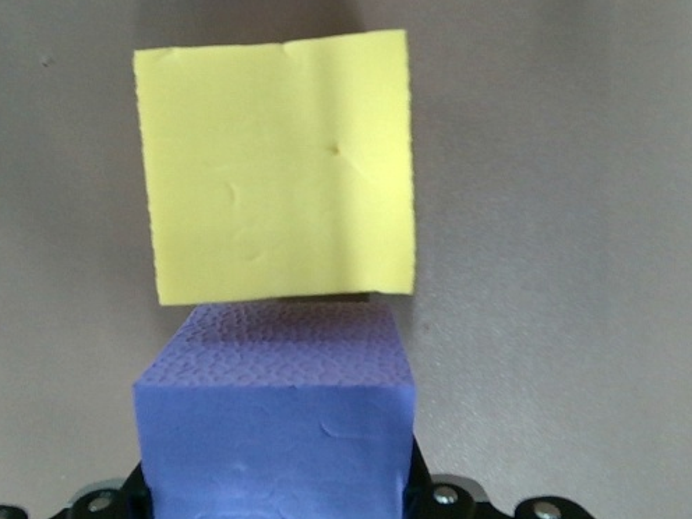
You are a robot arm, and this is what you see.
The purple block at pixel (274, 462) is at a depth of 11.2 centimeters.
Looking through the camera, point (548, 346) is about 18.9 centimeters away.
The camera is separated from point (219, 13) by 17.0 centimeters.
Point (360, 162) and point (43, 2) differ in depth, and the closer of them is point (360, 162).
